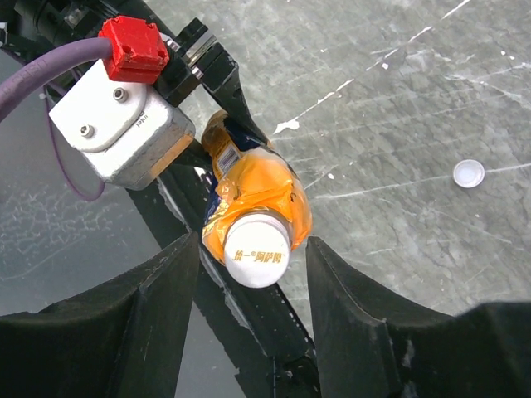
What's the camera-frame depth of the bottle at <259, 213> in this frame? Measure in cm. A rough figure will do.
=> The z-distance from the camera to the bottle at <259, 213> is 16cm.
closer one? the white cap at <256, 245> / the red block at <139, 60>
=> Of the red block at <139, 60> and the white cap at <256, 245>, the one nearer the lens is the red block.
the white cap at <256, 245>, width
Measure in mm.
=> Measured across, the white cap at <256, 245> comes to 29mm.
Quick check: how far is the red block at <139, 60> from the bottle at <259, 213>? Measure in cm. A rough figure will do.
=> Taking depth into account, the red block at <139, 60> and the bottle at <259, 213> are 8cm apart.
